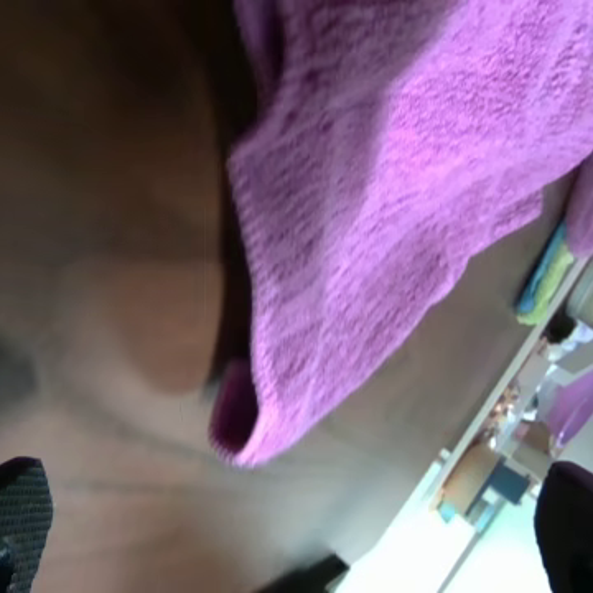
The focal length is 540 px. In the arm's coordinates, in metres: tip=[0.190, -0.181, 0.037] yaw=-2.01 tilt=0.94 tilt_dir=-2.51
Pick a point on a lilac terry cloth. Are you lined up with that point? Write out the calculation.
Lilac terry cloth: at (442, 101)
Where the gripper would land, going straight down: (94, 329)
Gap right in the image ~ 0.100 m
Gap up in the image ~ 0.023 m
Image right, in the arm's axes = (cos(yaw), sin(yaw)) = (cos(-2.01), sin(-2.01)) = (-0.425, -0.905)
Image up, in the arm's axes = (-sin(yaw), cos(yaw)) = (0.905, -0.425)
Move = gap right * image right + gap up * image up = 0.100 * (-0.425, -0.905) + 0.023 * (0.905, -0.425) = (-0.022, -0.100) m
Goal = tip + move = (0.190, -0.181) + (-0.022, -0.100) = (0.168, -0.281) m
Distance to move = sqrt((-0.022)**2 + (-0.100)**2) = 0.102 m
Lined up (within 0.02 m)? 0.102 >= 0.02, so no
